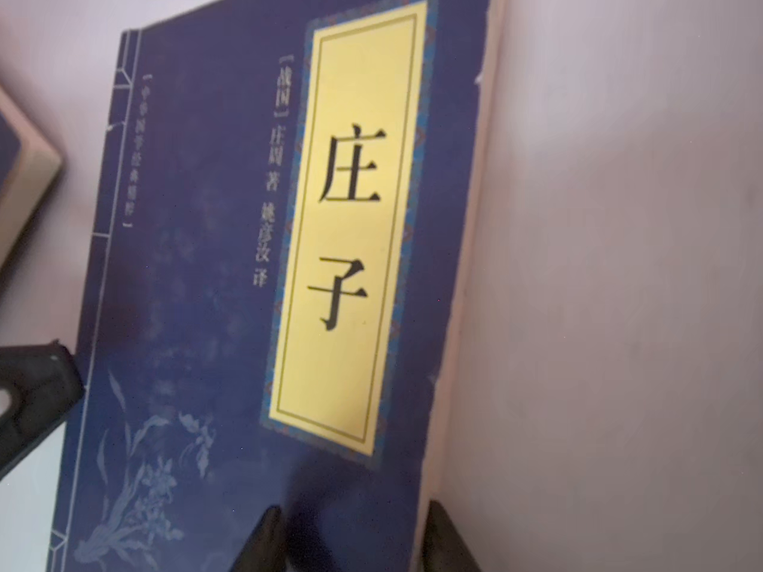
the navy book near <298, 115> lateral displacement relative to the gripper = 2 cm left
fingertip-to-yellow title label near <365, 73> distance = 10 cm
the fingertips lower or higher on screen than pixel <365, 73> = lower
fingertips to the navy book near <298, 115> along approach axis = 6 cm
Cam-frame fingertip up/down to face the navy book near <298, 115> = up
